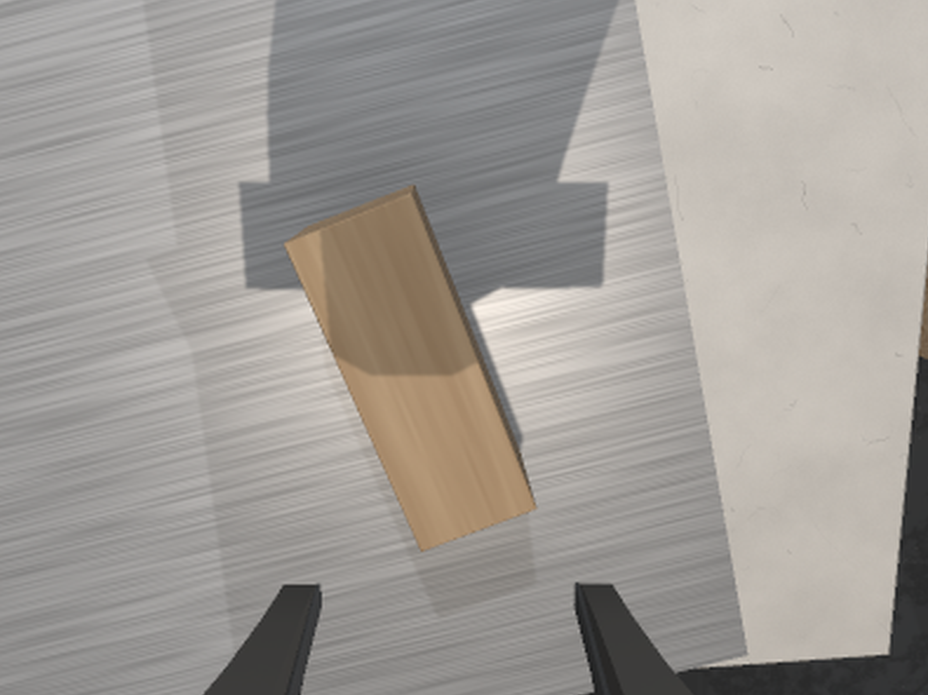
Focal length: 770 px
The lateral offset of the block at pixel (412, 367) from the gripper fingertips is 1.2cm left.
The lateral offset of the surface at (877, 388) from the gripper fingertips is 17.5cm right.
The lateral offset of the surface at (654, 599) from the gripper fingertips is 8.9cm right.
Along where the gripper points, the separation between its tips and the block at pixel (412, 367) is 11.7cm.
